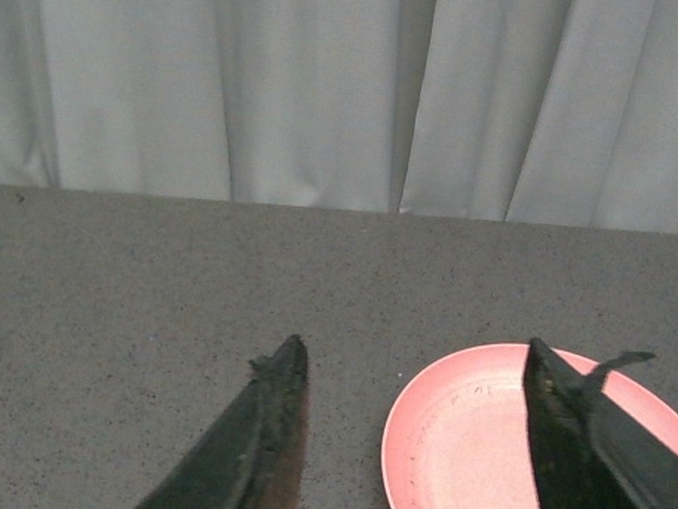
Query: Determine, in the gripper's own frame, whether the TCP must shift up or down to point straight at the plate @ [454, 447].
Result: down
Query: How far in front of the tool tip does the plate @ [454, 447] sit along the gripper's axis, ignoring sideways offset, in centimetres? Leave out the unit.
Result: 21.1
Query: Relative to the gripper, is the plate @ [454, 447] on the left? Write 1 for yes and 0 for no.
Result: 0
